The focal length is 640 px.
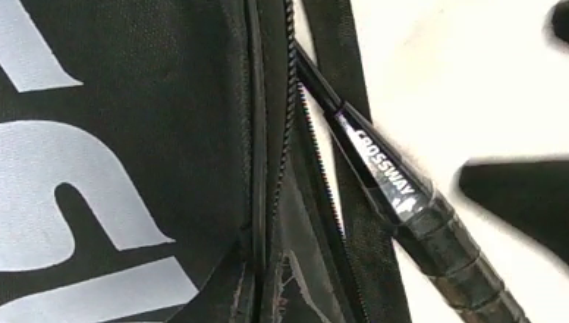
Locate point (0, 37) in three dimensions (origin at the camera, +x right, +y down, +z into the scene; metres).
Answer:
(-0.080, -0.035, 0.180)

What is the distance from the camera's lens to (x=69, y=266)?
217mm

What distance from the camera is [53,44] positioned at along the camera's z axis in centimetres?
18.5

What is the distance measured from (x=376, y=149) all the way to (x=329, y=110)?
0.084 ft

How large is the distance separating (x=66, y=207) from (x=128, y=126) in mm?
34

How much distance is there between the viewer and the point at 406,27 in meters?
0.226

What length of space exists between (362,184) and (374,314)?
6.7 centimetres

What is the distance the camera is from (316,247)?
0.823 feet

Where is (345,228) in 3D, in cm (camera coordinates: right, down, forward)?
(2.5, 2.7, 25.5)

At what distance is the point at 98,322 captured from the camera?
0.230 m

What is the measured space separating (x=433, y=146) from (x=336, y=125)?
4.4cm

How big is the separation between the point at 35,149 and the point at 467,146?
16.3 centimetres

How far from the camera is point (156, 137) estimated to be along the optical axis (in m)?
0.208

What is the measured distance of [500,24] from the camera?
240 millimetres

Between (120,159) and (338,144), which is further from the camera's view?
(338,144)

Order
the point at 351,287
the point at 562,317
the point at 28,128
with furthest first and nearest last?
the point at 562,317, the point at 351,287, the point at 28,128

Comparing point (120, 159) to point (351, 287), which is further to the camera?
point (351, 287)

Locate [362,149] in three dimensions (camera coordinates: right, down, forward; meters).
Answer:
(0.030, -0.005, 0.239)

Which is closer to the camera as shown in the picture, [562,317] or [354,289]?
[354,289]

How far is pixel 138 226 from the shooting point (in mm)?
220

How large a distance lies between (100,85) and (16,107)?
0.99 inches

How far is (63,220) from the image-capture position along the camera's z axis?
209 millimetres

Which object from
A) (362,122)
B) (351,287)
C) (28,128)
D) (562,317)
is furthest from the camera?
(562,317)
